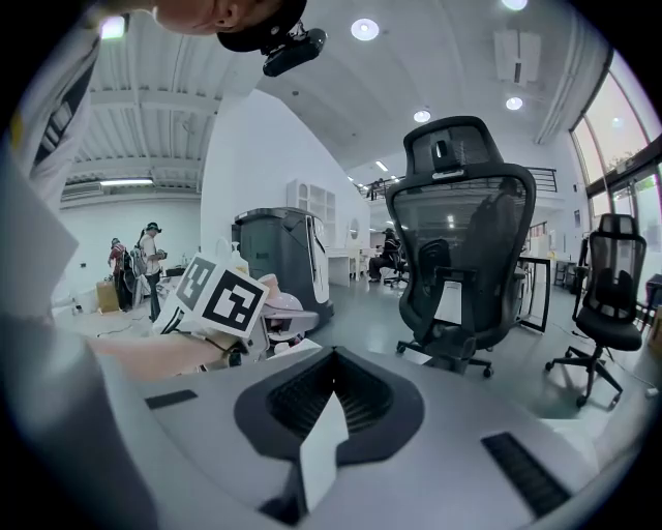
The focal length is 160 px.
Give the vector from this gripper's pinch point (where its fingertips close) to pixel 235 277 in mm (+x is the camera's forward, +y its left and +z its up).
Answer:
(36, 91, 44)

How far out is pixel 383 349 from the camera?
3.612 ft

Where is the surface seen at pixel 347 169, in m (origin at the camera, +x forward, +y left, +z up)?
(5.913, -0.601, 4.195)

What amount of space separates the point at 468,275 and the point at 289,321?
1.821 ft

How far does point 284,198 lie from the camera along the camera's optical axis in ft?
7.368

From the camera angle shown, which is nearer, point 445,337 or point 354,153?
point 445,337

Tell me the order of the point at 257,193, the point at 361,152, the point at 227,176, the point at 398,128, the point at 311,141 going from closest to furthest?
the point at 227,176 → the point at 257,193 → the point at 311,141 → the point at 398,128 → the point at 361,152

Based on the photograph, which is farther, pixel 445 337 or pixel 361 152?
pixel 361 152

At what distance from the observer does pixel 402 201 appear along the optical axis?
534 mm

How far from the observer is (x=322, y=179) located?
2.881 m

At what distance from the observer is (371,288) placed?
9.848 ft

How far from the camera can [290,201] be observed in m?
2.341

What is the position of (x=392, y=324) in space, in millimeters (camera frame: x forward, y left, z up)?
(1502, -615, -573)

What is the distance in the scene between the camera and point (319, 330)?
139.1 cm

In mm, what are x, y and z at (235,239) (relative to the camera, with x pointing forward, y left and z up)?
(1227, 852, 256)

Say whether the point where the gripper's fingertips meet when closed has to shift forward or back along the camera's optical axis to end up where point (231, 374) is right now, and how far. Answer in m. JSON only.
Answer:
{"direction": "back", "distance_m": 0.047}

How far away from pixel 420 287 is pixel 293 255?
829mm

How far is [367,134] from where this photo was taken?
183.13 inches

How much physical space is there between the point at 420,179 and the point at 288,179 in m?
2.331

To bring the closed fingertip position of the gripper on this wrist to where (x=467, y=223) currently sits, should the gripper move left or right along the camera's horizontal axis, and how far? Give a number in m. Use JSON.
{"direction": "right", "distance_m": 0.444}

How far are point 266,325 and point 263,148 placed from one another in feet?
8.453

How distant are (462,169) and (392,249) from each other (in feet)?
9.099

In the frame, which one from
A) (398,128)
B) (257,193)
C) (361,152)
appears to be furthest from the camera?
(361,152)

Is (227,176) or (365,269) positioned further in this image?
(365,269)

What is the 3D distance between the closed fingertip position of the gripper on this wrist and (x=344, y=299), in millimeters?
2210

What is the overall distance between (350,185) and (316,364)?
4.245 m

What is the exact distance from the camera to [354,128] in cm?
440.7
